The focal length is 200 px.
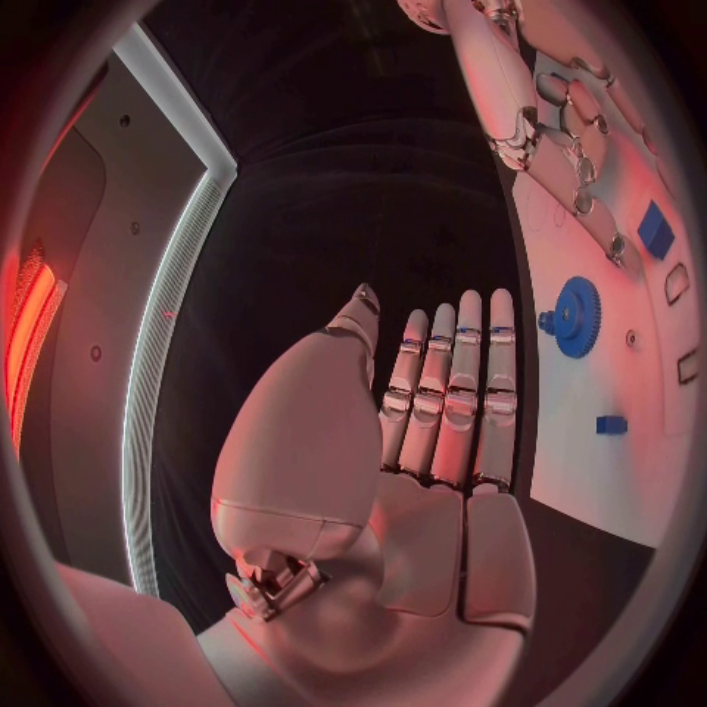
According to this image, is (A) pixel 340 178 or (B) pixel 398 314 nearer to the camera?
(B) pixel 398 314

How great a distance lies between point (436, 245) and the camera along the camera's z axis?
519 millimetres

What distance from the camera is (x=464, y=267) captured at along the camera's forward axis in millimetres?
481

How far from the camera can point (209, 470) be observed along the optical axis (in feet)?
1.987

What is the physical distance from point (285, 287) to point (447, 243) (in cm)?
53.4

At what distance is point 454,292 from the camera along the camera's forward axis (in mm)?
479

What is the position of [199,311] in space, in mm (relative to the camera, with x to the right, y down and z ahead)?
(-825, -174, 846)

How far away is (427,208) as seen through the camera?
0.552m

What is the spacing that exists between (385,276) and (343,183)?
1.361 feet

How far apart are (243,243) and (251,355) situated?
1.664 feet

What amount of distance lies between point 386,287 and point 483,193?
0.429 m

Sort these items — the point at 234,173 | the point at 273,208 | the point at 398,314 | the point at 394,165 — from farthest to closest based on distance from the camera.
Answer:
the point at 234,173 > the point at 273,208 > the point at 394,165 > the point at 398,314

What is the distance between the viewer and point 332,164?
749 millimetres

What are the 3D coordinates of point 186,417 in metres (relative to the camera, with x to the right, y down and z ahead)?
(-0.798, 0.240, 0.712)

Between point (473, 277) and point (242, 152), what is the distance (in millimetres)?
1727

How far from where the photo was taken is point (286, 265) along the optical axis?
684mm

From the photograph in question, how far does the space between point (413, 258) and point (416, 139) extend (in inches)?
19.97

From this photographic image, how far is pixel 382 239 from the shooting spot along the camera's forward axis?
578 millimetres

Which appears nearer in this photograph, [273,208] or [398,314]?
[398,314]

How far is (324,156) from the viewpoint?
783 millimetres

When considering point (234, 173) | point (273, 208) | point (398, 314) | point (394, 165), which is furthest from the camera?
point (234, 173)

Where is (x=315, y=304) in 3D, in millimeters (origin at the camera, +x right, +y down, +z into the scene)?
(-129, -121, 602)
